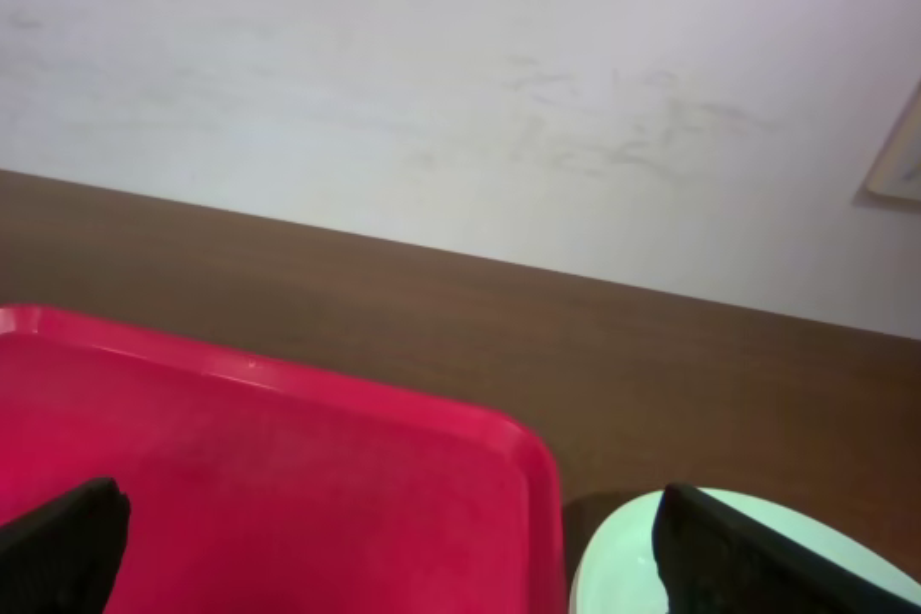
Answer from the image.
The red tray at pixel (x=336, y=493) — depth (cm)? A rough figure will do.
30 cm.

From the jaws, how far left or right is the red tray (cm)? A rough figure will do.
Left: 3 cm.

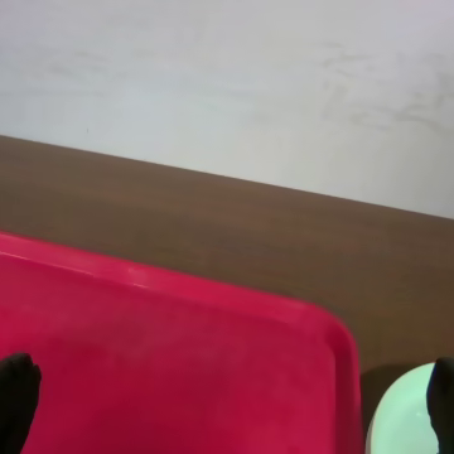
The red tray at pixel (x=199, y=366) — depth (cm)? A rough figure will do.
30 cm.

